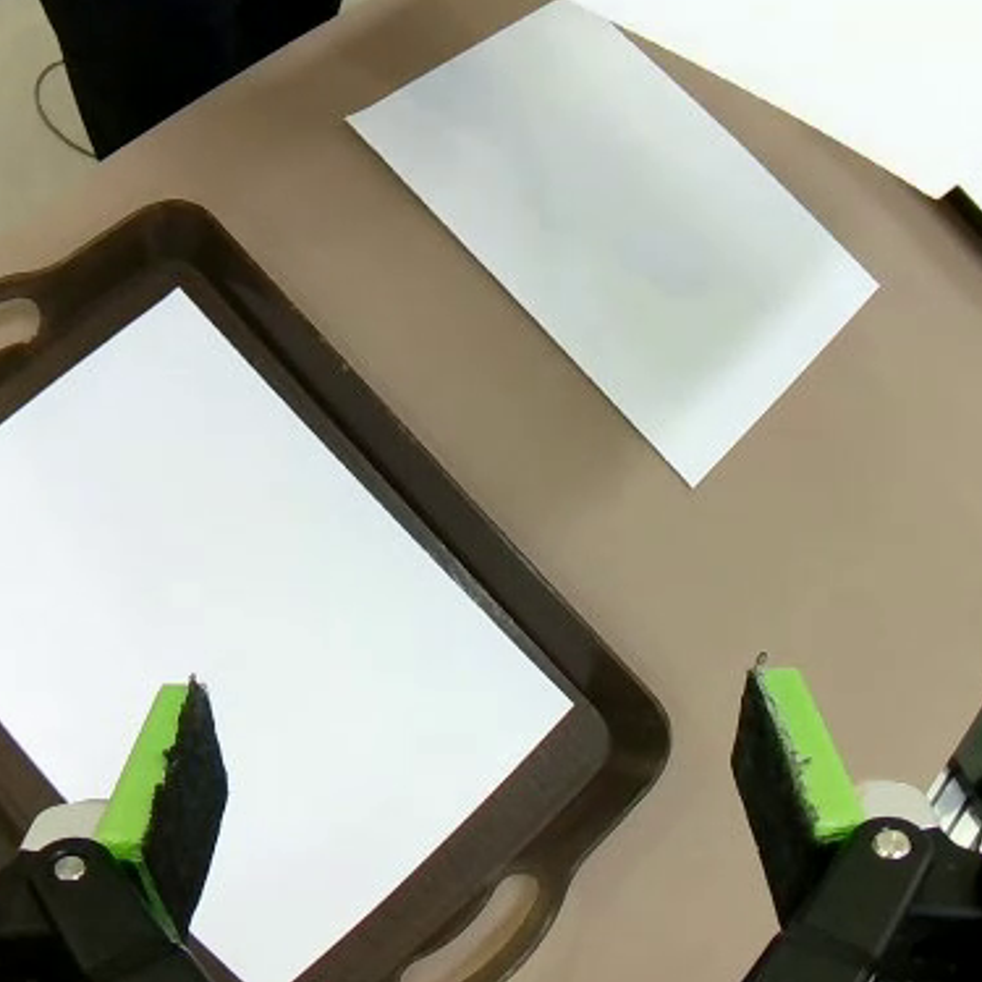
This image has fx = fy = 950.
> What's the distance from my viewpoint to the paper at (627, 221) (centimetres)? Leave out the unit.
56.2
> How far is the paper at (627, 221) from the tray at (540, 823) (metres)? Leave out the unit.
0.349
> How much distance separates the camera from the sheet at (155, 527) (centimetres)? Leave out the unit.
44.2
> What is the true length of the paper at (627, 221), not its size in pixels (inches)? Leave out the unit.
11.5
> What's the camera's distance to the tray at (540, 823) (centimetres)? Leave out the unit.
42.8
